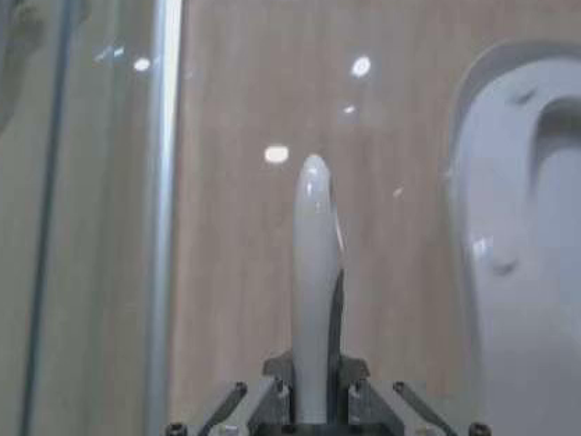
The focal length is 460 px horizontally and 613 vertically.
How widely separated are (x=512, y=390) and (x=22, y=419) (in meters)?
0.45

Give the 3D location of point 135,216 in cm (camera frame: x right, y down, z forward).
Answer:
(-24.7, -0.1, 71.8)

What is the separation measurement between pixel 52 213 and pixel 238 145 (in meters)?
0.45

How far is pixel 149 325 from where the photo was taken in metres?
0.73

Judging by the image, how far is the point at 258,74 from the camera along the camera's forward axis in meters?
0.90

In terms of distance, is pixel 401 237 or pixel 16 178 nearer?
pixel 16 178

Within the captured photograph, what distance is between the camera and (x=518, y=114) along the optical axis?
0.60 meters

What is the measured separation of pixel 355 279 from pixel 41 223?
51.4 cm

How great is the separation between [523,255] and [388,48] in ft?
1.78

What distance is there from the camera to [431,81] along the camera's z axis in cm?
91.6

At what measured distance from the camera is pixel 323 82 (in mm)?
900

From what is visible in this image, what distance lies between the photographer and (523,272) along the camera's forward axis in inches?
18.27

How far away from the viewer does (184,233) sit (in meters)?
0.80

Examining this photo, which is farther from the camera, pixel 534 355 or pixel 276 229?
pixel 276 229

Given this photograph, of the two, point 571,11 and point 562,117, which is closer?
point 562,117

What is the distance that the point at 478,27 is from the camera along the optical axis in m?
0.95

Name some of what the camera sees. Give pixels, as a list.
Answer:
- toilet brush (314, 252)

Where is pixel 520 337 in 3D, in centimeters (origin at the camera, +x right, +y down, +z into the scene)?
(22.4, 8.8, 43.6)
